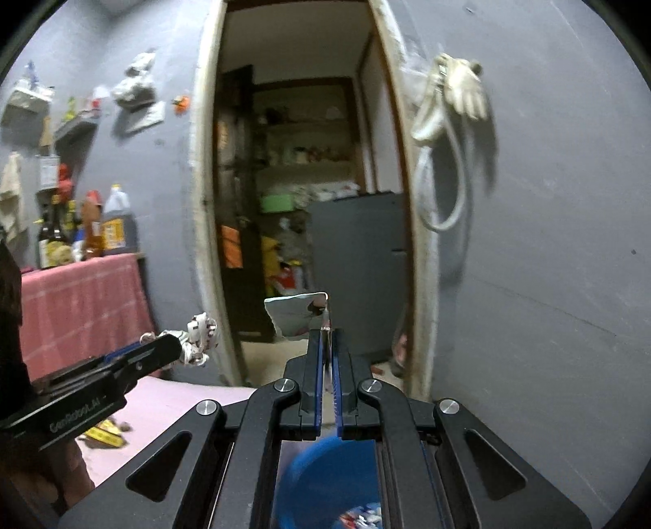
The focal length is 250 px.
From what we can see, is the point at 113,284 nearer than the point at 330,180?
Yes

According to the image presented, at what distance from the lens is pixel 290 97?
180.4 cm

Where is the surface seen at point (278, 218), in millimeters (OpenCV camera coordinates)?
(-318, -382, 1757)

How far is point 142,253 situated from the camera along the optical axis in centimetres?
70.1

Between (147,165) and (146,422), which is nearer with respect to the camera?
(146,422)

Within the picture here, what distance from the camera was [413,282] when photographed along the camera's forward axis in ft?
2.800

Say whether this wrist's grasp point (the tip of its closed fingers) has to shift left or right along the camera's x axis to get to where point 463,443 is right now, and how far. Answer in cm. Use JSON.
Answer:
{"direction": "right", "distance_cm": 3.8}

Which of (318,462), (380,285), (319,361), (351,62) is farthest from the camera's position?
(351,62)

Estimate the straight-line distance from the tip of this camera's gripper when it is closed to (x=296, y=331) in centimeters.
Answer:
1.7

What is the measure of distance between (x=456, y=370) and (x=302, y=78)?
2.381 meters

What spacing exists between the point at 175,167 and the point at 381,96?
131.0cm

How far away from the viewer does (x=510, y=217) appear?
48.4 cm

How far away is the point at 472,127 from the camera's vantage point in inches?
21.36

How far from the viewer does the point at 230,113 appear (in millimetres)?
1405

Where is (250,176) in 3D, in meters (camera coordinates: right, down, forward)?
(-0.475, -0.615, 1.499)

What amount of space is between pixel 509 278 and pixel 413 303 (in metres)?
0.391

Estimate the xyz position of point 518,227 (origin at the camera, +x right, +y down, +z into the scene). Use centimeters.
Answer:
(46.9, -10.6, 45.8)

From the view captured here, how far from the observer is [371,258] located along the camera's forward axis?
1143mm

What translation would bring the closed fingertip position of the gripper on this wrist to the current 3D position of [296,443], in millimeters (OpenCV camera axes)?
(-45, 242, 206)

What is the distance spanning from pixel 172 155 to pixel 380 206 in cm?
89.9

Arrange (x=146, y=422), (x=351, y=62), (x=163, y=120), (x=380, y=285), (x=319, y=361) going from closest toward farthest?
(x=319, y=361) → (x=146, y=422) → (x=163, y=120) → (x=380, y=285) → (x=351, y=62)

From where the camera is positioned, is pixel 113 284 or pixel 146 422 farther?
pixel 113 284

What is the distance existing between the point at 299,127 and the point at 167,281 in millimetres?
1712

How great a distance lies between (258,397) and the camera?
7.2 cm

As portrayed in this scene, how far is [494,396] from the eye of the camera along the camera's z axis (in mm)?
544

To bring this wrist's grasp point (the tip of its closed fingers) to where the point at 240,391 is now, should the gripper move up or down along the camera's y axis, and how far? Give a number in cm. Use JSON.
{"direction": "down", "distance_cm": 16.4}

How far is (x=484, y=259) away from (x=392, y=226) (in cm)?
56.6
